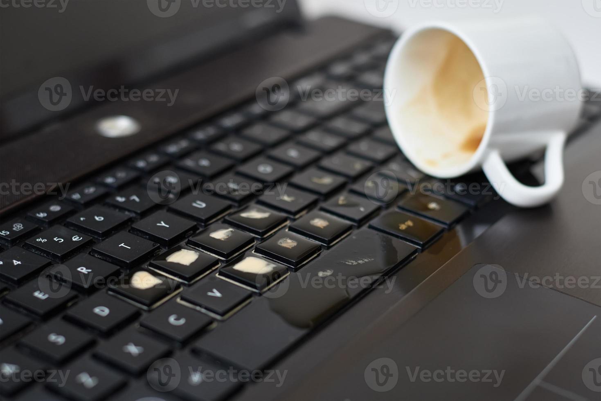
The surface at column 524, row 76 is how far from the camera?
26.7 centimetres
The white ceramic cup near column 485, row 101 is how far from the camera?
28.0 centimetres
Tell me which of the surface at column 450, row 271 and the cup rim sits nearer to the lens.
the surface at column 450, row 271
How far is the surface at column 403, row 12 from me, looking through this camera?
41.0 centimetres
